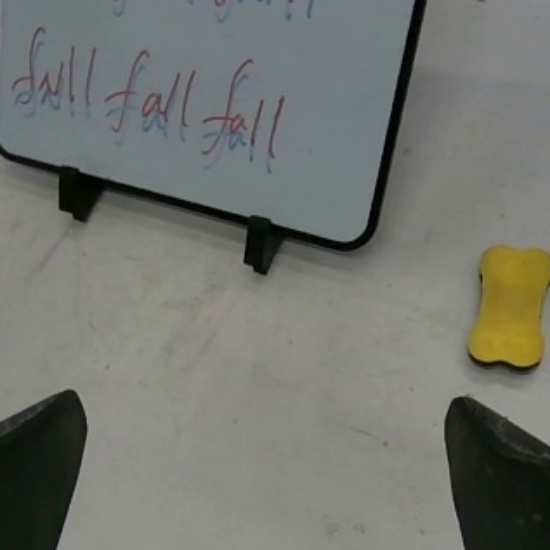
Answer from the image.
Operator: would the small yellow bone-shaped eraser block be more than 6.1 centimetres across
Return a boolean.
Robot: false
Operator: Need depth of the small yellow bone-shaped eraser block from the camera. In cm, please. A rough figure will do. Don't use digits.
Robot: thirty-seven centimetres
